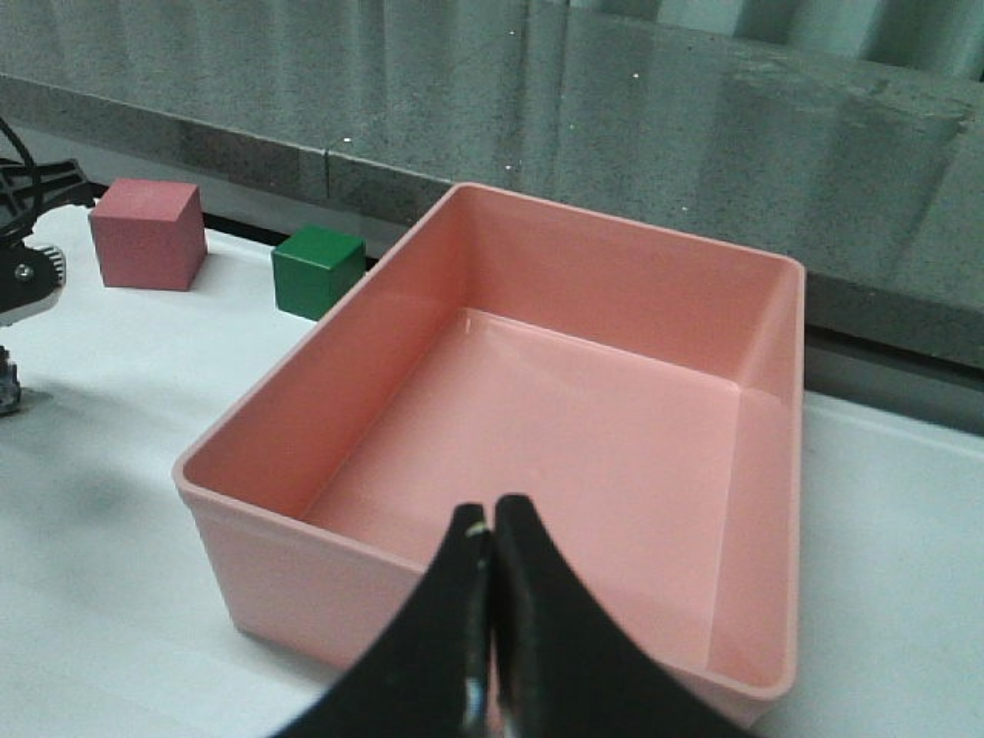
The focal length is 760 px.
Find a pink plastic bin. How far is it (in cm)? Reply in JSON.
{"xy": [595, 365], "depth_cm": 54.2}
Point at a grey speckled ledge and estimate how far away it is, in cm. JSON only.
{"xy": [841, 165], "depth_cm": 66.3}
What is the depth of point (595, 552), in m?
0.41
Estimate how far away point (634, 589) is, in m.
0.39
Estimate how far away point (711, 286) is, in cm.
51.0
